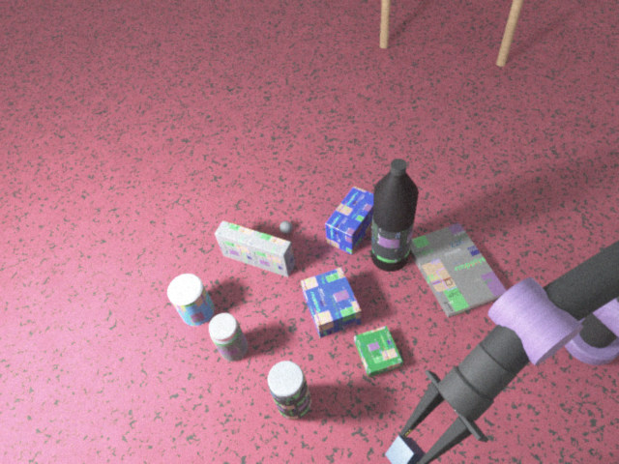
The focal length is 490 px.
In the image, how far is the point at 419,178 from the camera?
1290 millimetres

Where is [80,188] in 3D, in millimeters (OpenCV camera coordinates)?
(-639, -123, 1367)

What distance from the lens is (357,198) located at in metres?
1.17

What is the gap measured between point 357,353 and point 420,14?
128.8 centimetres

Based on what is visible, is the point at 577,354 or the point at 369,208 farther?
the point at 369,208

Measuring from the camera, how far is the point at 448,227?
1167 mm

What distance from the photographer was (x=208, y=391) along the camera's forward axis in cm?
99.9

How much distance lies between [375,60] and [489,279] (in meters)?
0.87

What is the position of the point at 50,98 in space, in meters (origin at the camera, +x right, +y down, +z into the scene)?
(-0.857, -0.444, 1.620)

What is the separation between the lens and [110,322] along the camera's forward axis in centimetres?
111.0

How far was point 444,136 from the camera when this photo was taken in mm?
1372

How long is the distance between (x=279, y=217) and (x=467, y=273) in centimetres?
47.6

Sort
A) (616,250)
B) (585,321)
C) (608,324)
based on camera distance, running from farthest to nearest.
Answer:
(585,321)
(608,324)
(616,250)

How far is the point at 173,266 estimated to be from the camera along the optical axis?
3.894 ft

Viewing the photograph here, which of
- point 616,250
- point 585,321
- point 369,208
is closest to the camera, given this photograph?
point 616,250

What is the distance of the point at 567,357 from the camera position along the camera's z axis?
3.224ft

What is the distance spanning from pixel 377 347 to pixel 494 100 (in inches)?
34.25

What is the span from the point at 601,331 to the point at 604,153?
59.7cm

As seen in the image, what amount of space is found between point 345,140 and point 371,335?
0.61 metres

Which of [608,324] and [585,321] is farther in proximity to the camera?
[585,321]

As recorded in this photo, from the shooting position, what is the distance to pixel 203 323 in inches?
42.62

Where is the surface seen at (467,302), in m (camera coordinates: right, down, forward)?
(0.339, 0.150, 1.049)
